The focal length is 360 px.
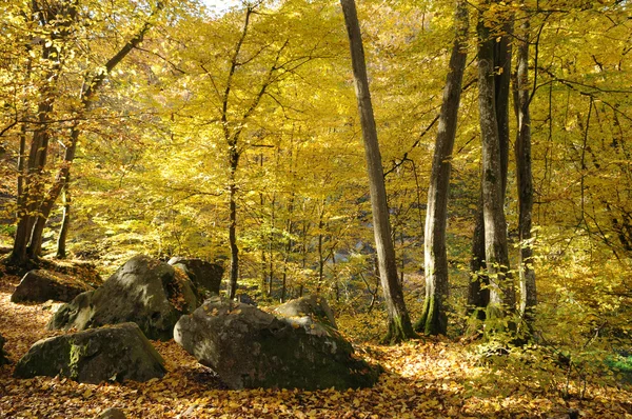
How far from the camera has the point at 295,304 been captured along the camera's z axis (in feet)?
23.0

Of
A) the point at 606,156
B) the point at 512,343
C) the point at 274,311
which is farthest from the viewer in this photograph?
the point at 606,156

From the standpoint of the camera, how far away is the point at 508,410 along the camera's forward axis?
3.95 meters

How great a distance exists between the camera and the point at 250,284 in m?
13.0

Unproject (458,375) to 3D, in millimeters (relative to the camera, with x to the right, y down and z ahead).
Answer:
(2039, 2370, 5141)

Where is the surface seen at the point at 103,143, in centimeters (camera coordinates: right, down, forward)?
(-573, -178, 972)

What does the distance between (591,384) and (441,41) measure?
19.0 feet

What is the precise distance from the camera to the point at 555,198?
6723 mm

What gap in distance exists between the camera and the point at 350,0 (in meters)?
6.25

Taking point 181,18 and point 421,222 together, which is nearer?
point 181,18

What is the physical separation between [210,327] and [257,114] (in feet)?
16.6

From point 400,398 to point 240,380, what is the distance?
2.07 metres

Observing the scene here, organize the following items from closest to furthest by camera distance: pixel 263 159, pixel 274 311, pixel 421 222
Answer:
pixel 274 311 < pixel 421 222 < pixel 263 159

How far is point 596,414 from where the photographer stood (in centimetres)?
395

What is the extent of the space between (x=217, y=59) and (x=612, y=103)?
316 inches

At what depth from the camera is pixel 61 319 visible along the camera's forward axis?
694 cm

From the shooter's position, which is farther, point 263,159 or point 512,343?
point 263,159

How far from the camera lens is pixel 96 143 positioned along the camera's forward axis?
7.17 meters

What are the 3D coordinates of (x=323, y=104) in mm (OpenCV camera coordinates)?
(210, -2781, 9547)

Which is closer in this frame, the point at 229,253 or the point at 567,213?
the point at 567,213

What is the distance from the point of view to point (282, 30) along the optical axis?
7.63 m

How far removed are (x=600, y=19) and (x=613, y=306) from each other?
4.13m

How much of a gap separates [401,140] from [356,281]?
6.72 metres
